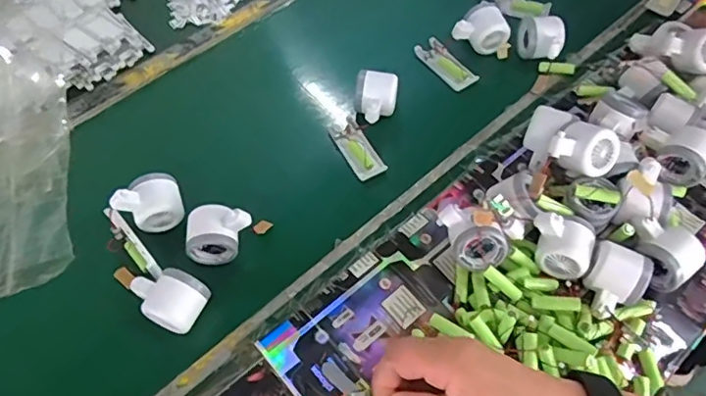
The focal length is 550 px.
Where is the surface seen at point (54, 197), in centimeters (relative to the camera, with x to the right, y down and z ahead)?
(-9.8, 0.0, 17.9)

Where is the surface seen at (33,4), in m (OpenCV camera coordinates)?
(-0.513, -0.311, 0.880)

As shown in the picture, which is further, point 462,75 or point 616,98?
point 462,75

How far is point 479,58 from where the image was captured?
81.1cm

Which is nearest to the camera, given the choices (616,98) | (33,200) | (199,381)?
(33,200)

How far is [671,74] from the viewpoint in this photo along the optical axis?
69.6cm

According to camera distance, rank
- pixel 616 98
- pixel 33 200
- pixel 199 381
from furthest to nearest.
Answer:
pixel 616 98, pixel 199 381, pixel 33 200

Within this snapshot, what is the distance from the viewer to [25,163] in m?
0.168

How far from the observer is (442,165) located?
720mm

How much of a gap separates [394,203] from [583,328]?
25.9 centimetres

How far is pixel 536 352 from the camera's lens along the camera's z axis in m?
0.560

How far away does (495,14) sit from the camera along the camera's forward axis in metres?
0.802

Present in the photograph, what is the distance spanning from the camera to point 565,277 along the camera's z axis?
2.005 feet

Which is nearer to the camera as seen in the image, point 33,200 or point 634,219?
point 33,200

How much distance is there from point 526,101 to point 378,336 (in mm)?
397

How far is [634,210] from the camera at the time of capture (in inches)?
24.10

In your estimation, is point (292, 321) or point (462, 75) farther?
point (462, 75)

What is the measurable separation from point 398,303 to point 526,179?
0.672 ft

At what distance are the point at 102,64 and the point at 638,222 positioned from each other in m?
0.743

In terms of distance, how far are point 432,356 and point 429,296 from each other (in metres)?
0.303

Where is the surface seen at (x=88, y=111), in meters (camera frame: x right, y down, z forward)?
(-0.381, -0.125, 0.789)

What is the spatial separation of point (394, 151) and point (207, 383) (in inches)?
14.70

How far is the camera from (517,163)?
2.309 ft
